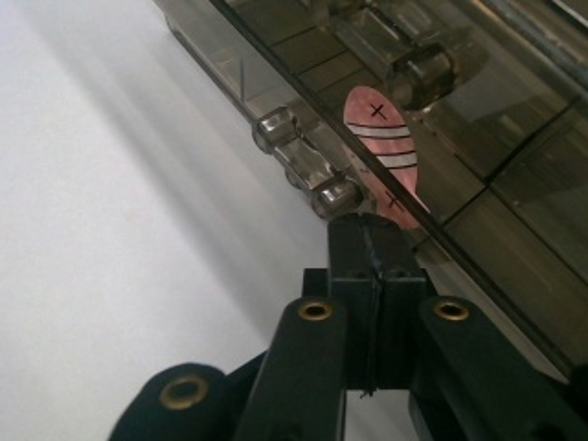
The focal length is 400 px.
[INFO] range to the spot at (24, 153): 6.3 inches
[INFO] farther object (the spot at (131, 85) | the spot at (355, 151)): the spot at (131, 85)
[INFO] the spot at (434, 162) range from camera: 3.1 inches
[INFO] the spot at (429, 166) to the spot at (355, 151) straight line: 0.7 inches
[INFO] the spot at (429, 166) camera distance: 3.1 inches
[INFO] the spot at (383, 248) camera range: 3.3 inches
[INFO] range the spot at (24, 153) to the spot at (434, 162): 6.1 inches
